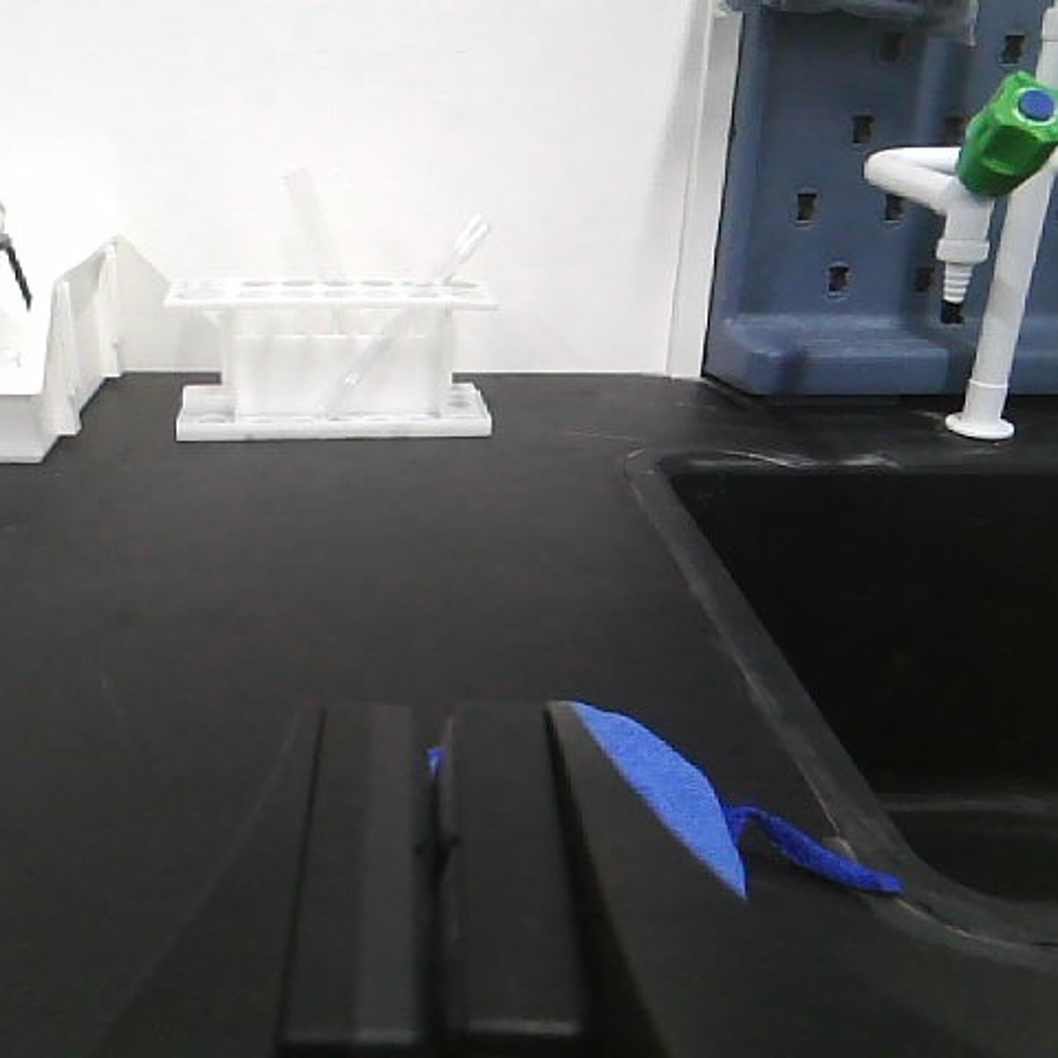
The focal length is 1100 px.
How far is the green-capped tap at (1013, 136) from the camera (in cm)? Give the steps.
Actual span ≈ 4.5 cm
Opposite edges: (982, 111), (1046, 162)
Span in the image = sqrt((1046 - 982)^2 + (162 - 111)^2) = 82 px
Distance from the camera = focal length * actual span / span in the image = 1100 * 4.5 / 82 = 60.4 cm
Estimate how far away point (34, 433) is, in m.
0.697
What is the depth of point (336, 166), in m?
0.846
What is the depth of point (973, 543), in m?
0.759
